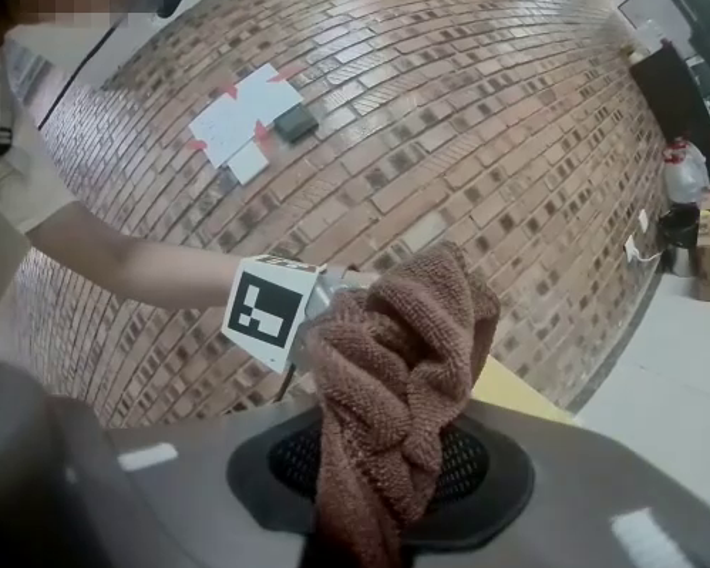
- the point at (447,174) depth value: 0.492 m.
- depth at the point at (281,323): 0.172 m.
- line length the point at (281,323) to the point at (299,133): 0.522 m.
- camera-to-point at (379,339) distance: 0.072 m.
- camera range to the point at (299,133): 0.481 m.
- the point at (269,383) observed depth: 0.564 m.
- estimated depth of the point at (501,359): 0.540 m.
